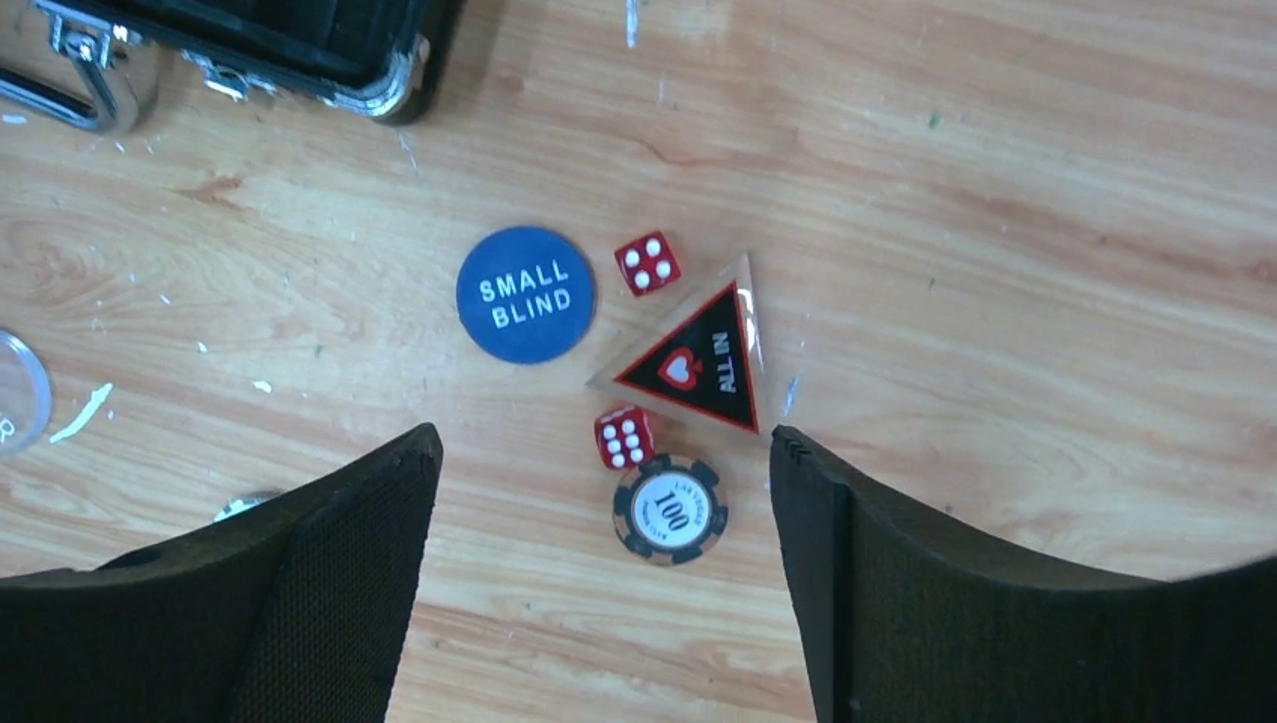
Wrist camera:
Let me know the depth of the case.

0.187 m

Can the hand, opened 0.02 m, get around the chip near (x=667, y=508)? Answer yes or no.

no

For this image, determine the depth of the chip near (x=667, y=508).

0.226 m

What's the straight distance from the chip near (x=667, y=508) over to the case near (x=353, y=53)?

0.174 m

